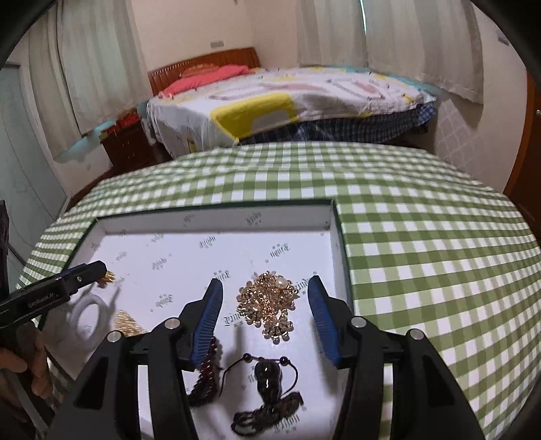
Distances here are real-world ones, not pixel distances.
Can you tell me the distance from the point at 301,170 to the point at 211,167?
171mm

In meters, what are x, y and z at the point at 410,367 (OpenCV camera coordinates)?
(0.051, 0.047, 0.046)

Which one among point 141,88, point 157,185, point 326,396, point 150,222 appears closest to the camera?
point 326,396

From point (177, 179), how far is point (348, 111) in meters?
0.565

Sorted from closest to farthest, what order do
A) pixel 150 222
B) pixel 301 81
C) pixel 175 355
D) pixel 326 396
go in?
pixel 175 355 → pixel 326 396 → pixel 150 222 → pixel 301 81

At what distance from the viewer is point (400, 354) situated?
58mm

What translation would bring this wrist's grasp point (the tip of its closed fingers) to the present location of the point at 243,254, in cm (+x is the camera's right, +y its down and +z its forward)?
(-1.9, -1.6, 6.4)

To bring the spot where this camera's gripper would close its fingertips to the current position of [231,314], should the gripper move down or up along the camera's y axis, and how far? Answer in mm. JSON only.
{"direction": "down", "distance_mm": 28}

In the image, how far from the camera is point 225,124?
402mm

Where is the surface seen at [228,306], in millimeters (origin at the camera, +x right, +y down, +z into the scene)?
(-28, 60, 159)

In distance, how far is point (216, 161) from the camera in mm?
365

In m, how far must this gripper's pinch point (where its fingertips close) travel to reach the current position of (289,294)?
0.031

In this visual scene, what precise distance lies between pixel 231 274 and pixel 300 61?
2174 millimetres

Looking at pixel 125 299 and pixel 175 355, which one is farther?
pixel 125 299

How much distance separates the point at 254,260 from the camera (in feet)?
0.611

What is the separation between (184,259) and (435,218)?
290 millimetres

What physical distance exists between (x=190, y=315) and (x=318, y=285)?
0.218ft

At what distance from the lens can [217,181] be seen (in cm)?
27.3

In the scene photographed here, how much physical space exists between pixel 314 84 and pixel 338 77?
14.28 inches

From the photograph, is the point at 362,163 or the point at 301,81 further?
the point at 301,81

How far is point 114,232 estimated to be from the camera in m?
0.251

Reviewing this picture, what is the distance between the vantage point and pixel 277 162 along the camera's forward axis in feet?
1.126

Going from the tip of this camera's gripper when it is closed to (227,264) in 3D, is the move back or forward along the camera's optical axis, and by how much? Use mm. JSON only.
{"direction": "forward", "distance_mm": 59}

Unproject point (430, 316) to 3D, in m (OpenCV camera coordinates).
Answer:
(0.137, 0.069, 0.118)

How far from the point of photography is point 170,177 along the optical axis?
33.0 cm

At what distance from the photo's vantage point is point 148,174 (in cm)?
36.5

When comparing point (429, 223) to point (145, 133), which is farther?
point (145, 133)
